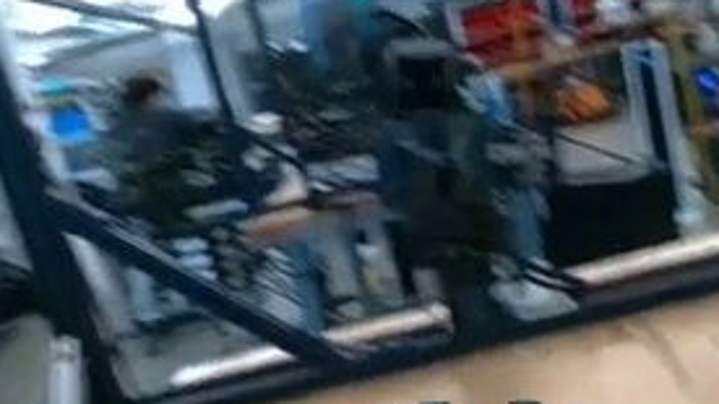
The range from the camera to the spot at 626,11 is 406 cm.
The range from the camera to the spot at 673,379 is 59 cm.
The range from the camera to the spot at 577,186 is 269 cm.
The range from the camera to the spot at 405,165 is 59 cm.
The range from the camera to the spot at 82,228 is 79 cm.
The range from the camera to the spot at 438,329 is 80 cm.
